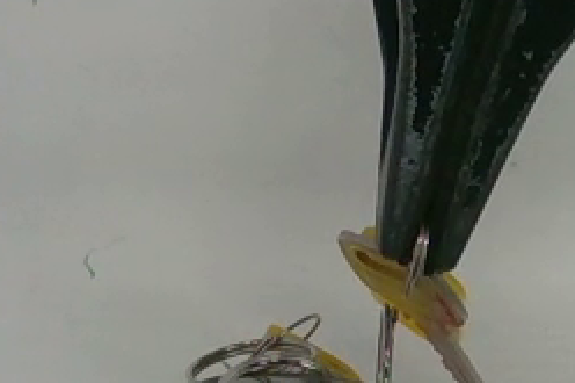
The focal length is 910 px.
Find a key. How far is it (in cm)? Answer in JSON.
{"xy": [427, 300], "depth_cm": 14.6}
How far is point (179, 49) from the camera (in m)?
0.345
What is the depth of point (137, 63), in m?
0.346
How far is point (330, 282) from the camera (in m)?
0.302
